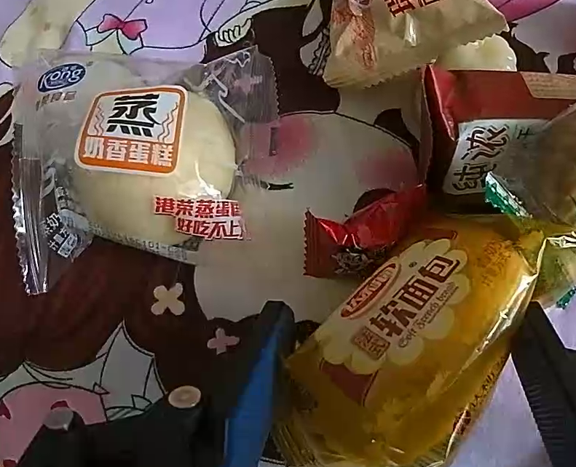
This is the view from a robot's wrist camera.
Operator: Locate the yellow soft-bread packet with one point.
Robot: (408, 352)
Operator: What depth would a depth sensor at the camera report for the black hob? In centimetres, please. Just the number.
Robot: can't see any black hob
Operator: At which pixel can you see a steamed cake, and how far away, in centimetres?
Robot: (146, 156), 12.2 centimetres
